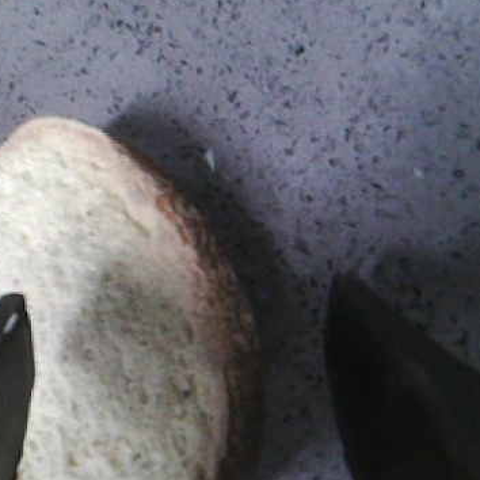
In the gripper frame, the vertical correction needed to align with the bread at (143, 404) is 0.02 m down.
